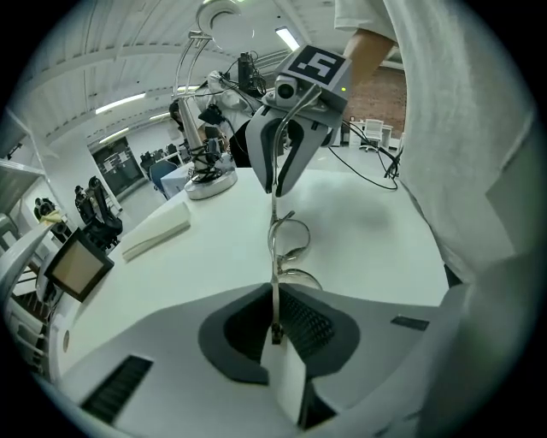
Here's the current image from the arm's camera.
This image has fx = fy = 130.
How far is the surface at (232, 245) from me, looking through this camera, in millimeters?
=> 170 millimeters
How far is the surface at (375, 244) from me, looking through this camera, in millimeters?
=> 134 millimeters
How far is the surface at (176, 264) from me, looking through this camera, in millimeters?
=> 154 millimeters
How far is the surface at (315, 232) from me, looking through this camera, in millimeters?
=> 166 millimeters
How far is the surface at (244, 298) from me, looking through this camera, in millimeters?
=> 79 millimeters
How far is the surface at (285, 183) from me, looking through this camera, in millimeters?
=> 132 millimeters
